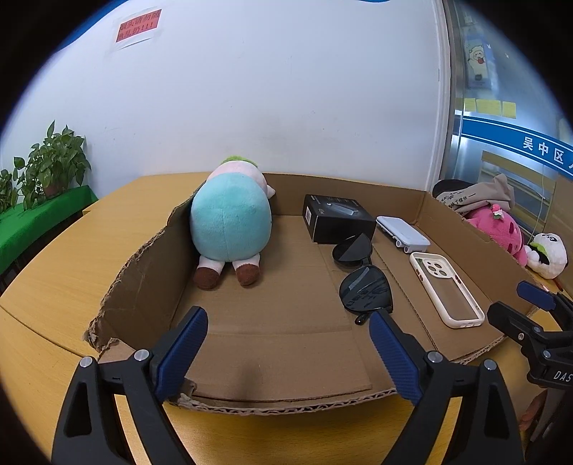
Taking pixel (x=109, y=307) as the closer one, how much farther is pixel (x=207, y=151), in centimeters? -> By about 63.9 centimetres.
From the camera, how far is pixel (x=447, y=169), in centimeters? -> I'd say 78.5 centimetres.
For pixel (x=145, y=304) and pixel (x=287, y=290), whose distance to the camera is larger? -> Pixel (x=287, y=290) is deeper.
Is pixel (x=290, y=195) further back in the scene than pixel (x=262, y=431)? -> yes
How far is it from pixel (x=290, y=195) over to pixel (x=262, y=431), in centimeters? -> About 34.8 centimetres apart.
